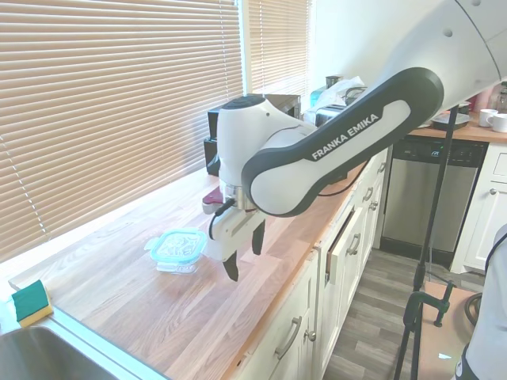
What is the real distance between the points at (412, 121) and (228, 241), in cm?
33.3
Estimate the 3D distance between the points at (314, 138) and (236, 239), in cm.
26.3
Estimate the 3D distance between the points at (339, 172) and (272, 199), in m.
0.088
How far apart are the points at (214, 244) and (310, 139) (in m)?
0.254
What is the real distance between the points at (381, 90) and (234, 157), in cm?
23.3
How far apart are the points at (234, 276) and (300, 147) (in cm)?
35.0
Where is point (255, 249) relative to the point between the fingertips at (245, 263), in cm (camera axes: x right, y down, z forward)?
2.2, -2.4, 2.5
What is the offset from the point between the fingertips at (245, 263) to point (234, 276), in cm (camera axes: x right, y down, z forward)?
-1.9, 1.7, -4.3
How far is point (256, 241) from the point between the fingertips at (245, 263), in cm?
5.2
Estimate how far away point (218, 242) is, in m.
0.517
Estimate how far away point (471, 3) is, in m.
0.307
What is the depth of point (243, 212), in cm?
55.0
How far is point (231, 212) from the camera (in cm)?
53.2
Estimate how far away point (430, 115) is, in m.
0.328
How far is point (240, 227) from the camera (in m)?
0.557
